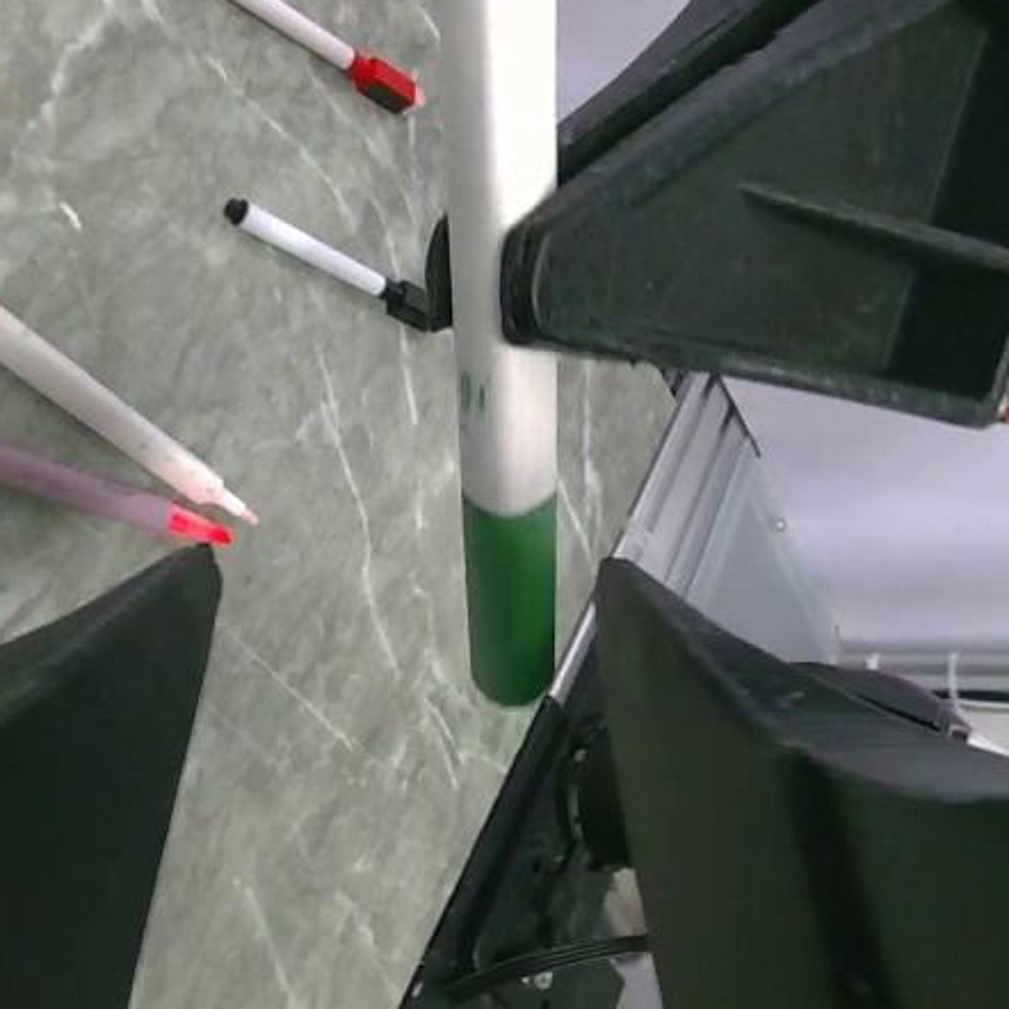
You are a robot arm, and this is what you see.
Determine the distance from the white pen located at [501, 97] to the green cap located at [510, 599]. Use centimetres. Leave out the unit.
6.0
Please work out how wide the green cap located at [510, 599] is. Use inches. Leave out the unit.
0.4
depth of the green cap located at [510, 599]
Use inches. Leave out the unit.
4.6
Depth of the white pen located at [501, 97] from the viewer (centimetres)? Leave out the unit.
9.5
